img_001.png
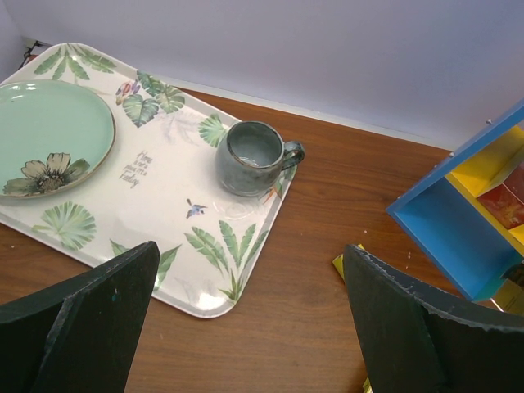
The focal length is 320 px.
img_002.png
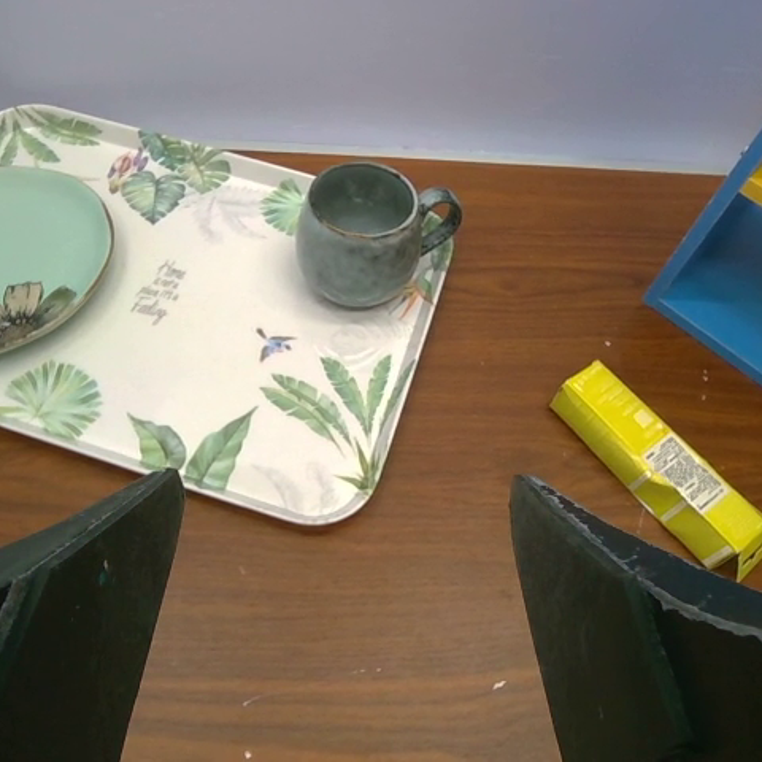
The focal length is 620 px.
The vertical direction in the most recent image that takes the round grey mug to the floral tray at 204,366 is down.
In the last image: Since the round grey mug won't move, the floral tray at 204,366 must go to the right in the image to meet it.
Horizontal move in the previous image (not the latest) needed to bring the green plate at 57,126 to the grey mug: right.
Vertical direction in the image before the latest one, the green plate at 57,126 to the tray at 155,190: down.
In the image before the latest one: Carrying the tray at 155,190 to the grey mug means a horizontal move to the right in the frame.
